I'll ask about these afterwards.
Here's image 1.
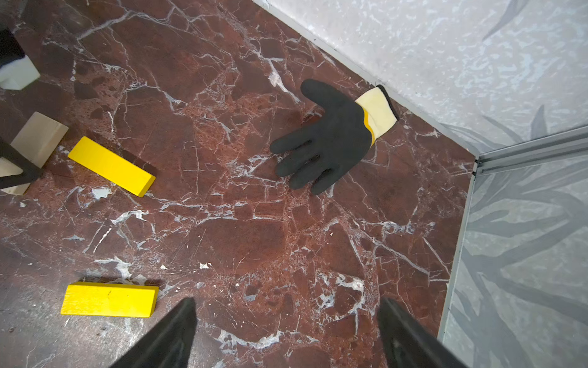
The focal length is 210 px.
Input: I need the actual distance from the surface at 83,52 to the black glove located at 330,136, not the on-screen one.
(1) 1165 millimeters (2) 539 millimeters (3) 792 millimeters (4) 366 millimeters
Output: 4
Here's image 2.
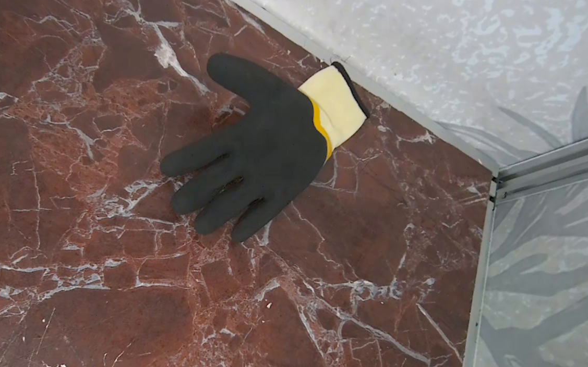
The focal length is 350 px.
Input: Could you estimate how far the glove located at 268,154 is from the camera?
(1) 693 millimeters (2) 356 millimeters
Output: 2
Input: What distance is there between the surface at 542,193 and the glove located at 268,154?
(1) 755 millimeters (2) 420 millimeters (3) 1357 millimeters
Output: 2
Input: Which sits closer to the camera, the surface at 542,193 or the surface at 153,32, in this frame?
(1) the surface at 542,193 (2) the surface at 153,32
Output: 2
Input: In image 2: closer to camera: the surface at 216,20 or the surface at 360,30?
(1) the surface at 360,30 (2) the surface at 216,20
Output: 2
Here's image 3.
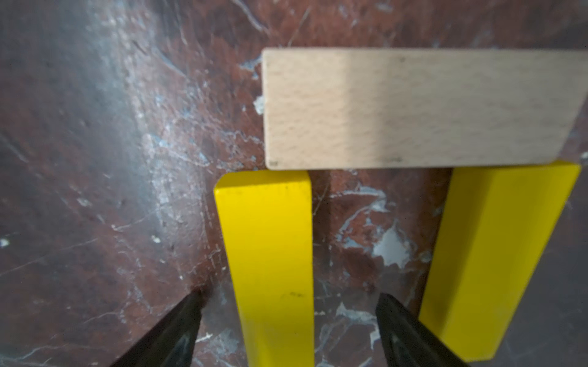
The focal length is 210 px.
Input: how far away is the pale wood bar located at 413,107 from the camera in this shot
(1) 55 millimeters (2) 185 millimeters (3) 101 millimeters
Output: 1
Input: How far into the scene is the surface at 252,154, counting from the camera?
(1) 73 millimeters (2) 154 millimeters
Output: 1
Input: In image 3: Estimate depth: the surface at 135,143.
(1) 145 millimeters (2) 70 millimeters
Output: 2
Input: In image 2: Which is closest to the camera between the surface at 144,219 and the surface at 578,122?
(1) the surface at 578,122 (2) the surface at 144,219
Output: 2
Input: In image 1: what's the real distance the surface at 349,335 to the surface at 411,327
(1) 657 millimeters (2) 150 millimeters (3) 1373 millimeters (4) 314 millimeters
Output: 4
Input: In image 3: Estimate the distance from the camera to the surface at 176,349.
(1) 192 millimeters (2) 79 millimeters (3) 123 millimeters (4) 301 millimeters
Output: 2
